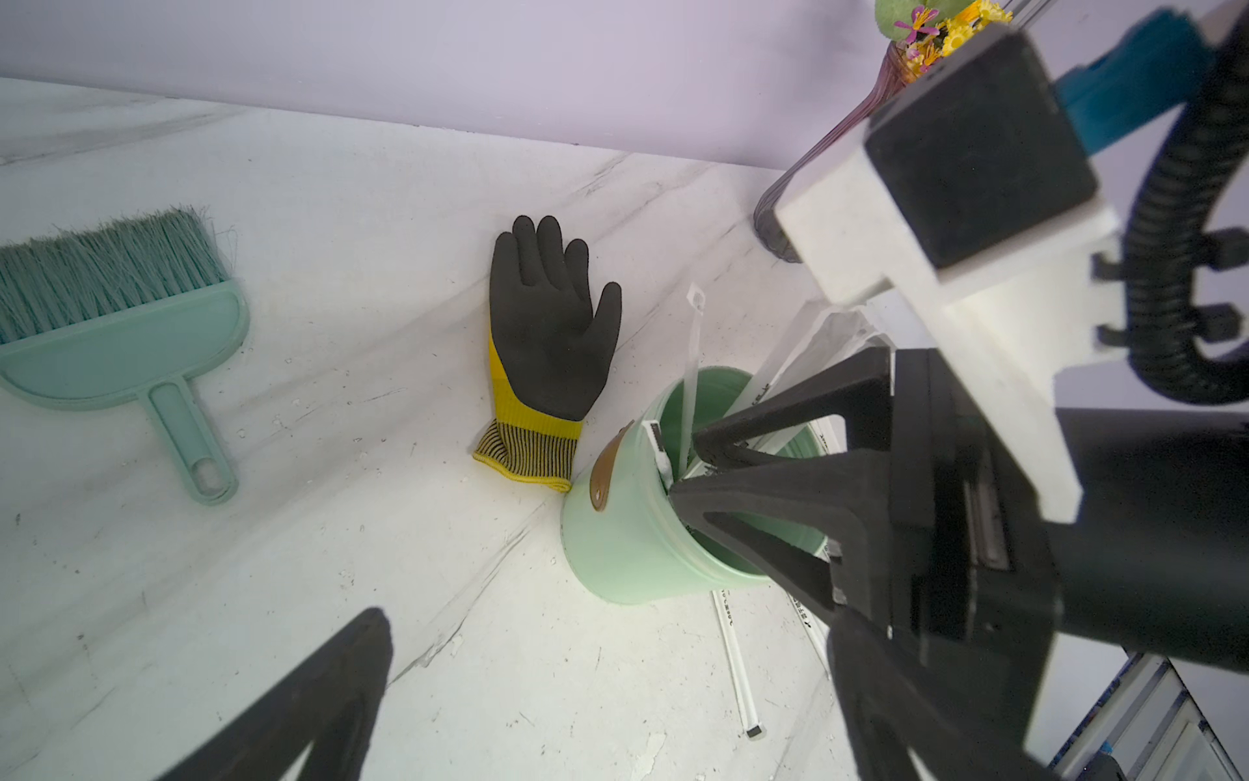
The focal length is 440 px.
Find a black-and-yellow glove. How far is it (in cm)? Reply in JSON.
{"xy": [549, 337], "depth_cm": 37.1}
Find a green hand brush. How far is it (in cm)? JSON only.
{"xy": [114, 316], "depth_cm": 26.7}
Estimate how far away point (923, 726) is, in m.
0.069
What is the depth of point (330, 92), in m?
0.408
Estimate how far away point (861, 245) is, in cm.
9.0
